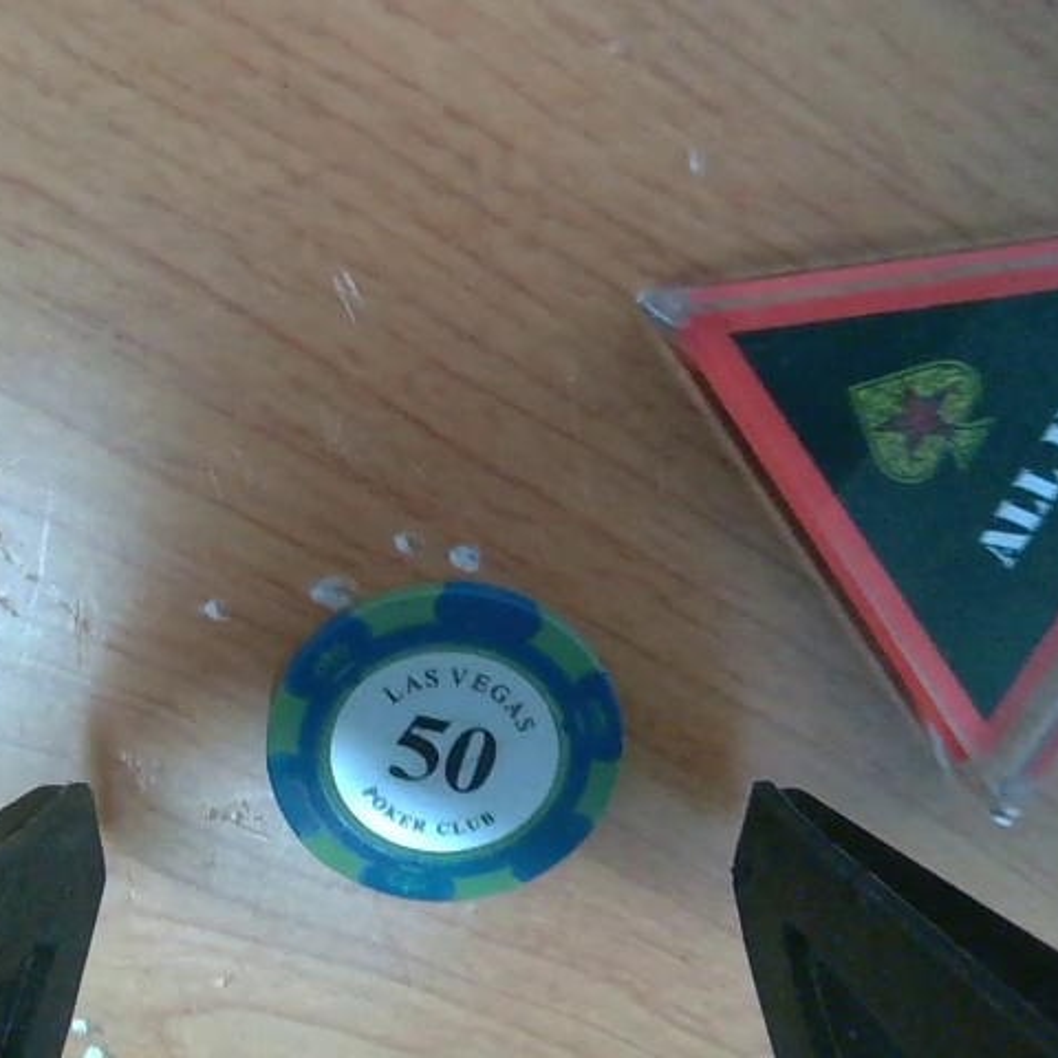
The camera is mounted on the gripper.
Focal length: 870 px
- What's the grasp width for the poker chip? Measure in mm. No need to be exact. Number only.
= 40
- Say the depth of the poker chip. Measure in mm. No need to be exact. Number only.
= 96
